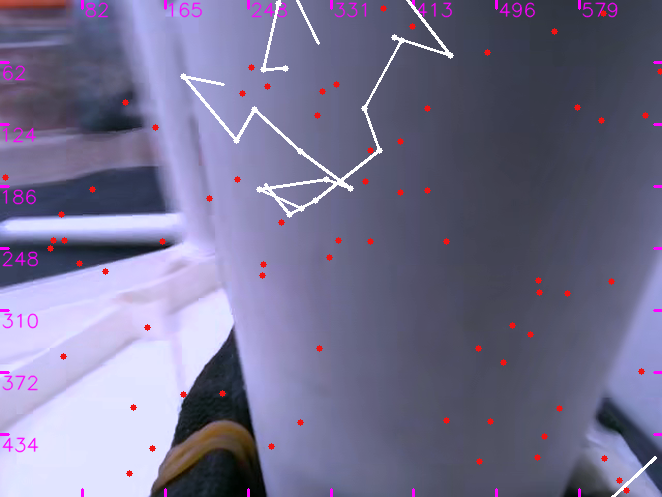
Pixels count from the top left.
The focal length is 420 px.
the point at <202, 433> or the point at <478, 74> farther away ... The point at <202, 433>
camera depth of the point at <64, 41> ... 86.5 cm
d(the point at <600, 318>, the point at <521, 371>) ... 1.2 cm
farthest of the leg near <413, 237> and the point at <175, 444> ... The point at <175, 444>
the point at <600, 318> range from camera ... 5.1 cm
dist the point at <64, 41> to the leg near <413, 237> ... 107.6 cm
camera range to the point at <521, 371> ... 5.1 cm
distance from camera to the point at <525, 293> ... 4.6 cm
